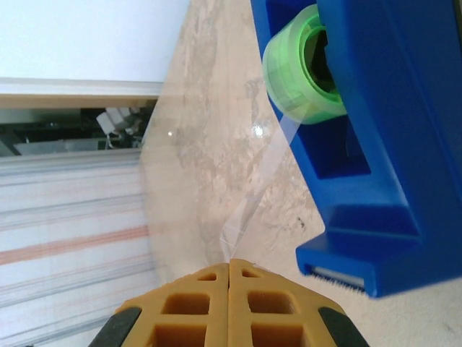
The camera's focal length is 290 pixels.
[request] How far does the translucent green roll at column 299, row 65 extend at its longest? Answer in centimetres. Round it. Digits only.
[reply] 4
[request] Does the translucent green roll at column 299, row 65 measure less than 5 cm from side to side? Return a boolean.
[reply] true
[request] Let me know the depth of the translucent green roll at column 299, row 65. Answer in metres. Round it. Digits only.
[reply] 0.10
